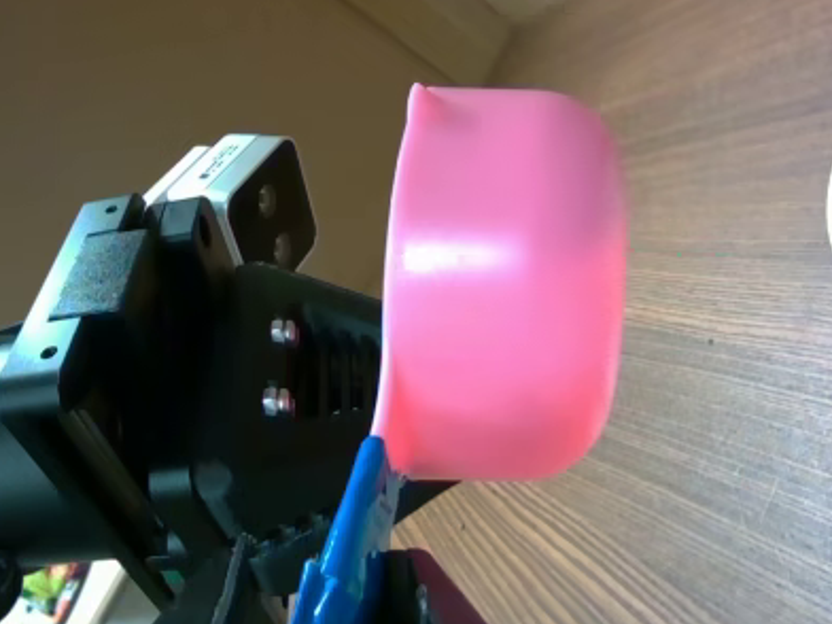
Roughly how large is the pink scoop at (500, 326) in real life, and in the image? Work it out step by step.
True size ≈ 6.6 cm
Edge pixels: (490, 479), (517, 91)
Size in pixels = √((517 - 490)² + (479 - 91)²) = 389 px
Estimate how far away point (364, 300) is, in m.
0.166
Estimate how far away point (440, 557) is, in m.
0.482
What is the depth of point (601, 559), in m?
0.358
